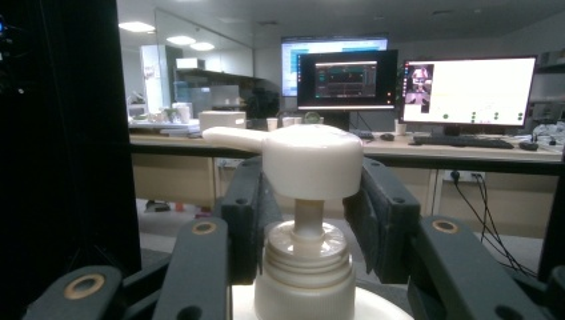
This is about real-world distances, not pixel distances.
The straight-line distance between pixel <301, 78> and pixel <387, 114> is 652 millimetres.
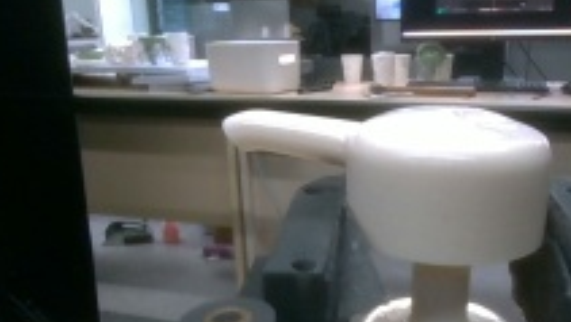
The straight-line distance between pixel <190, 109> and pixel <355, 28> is 3601 millimetres.
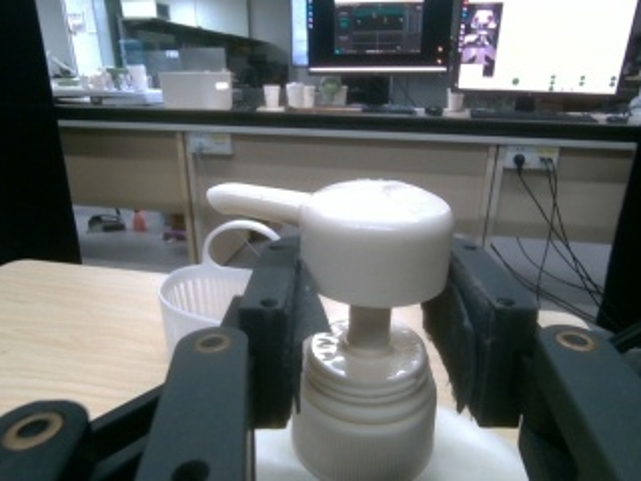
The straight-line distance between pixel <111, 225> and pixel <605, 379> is 2834 millimetres.
